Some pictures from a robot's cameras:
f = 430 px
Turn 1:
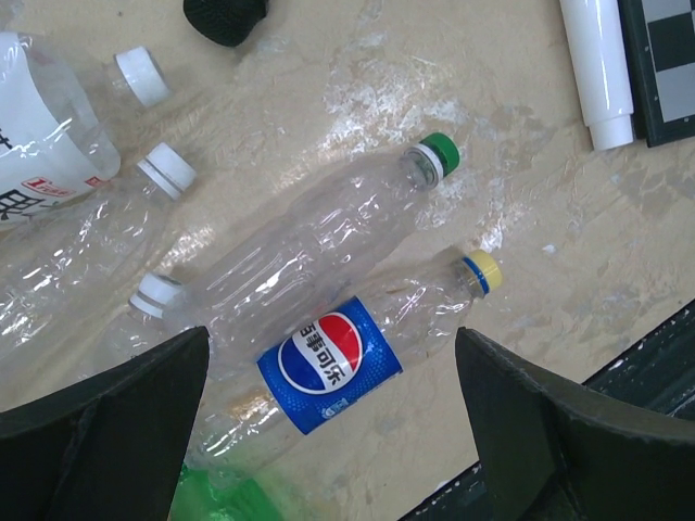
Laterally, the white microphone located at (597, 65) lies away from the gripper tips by 7.1 inches to the right.
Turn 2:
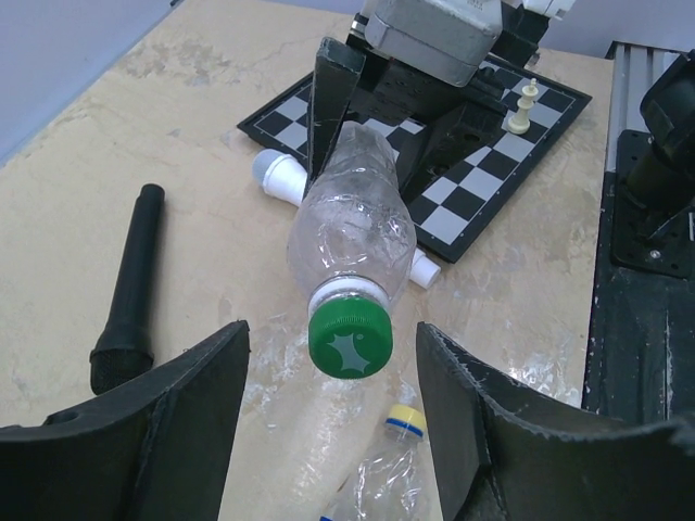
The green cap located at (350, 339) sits 0.4 inches from the gripper's fingertips.
